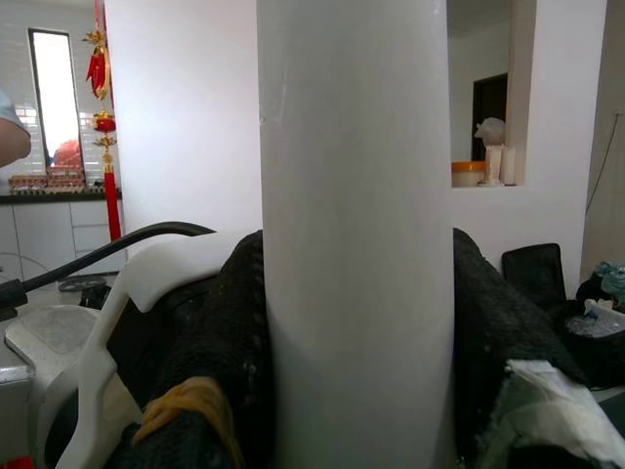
What is the distance between the camera and the point at (279, 453) in centimeters? Number only.
6.5
What's the range from the camera to the point at (351, 422) in centimeters? Number only.
5.9
Camera distance of the point at (362, 336) in centimeters? Number only.
5.7
Find the depth of the point at (443, 402). Use centimeters. Number only.
6.2
